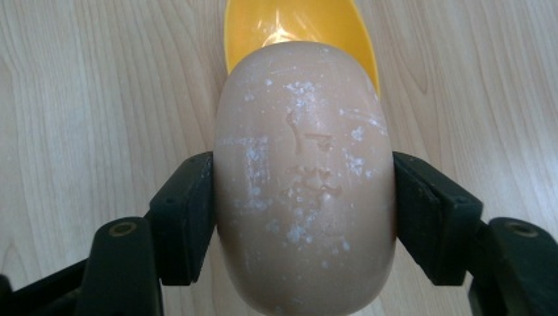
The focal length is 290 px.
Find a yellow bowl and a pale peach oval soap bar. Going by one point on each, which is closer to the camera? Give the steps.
Yellow bowl: at (263, 23), depth ≈ 16.7 cm
Pale peach oval soap bar: at (304, 181), depth ≈ 6.8 cm
Comparison: 6.8 < 16.7
Closer to the camera: pale peach oval soap bar
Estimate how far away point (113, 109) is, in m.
0.186
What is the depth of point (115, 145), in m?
0.183
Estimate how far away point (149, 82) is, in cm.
19.0
